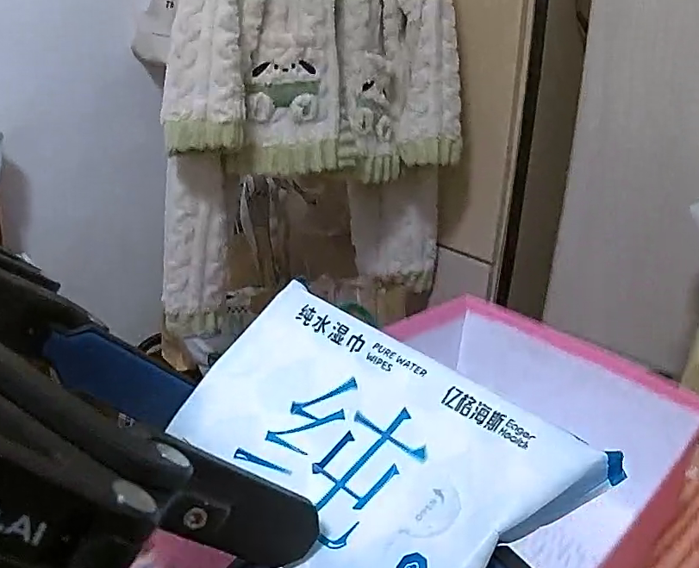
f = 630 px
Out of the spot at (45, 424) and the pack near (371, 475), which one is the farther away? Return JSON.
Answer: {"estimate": "pack near (371, 475)"}
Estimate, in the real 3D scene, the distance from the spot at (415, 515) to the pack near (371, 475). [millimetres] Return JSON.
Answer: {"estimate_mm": 15}
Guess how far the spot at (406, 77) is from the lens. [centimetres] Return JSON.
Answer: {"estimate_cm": 115.1}
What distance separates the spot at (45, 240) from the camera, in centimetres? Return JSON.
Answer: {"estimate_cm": 144.2}
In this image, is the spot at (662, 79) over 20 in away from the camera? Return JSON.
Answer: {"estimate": true}
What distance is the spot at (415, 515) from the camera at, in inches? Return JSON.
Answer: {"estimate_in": 5.0}
